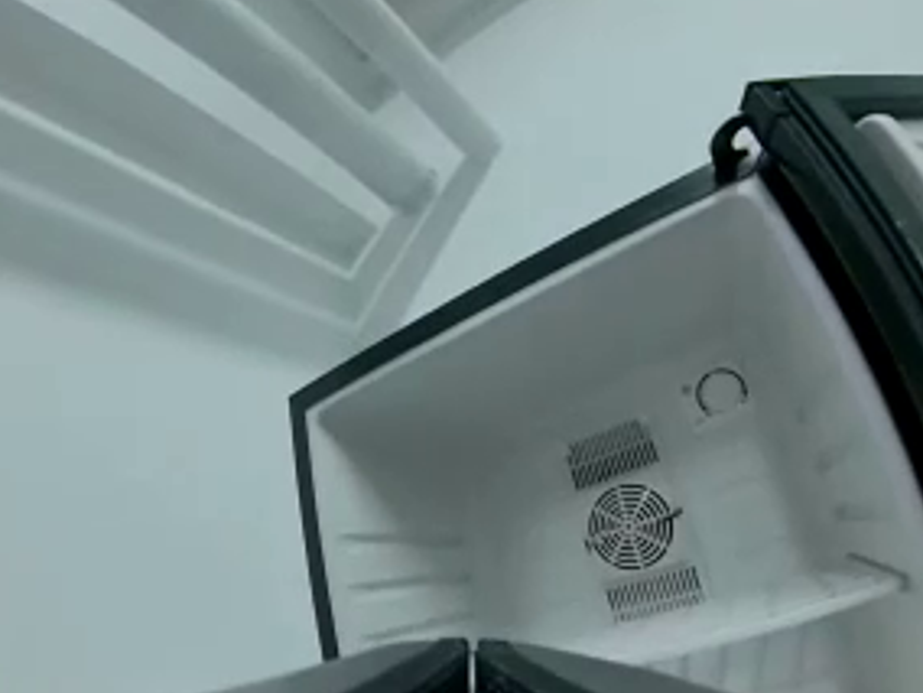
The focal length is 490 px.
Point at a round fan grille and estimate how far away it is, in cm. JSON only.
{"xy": [632, 522], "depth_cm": 44.4}
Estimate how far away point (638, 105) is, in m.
0.893
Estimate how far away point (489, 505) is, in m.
0.526
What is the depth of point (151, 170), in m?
0.859
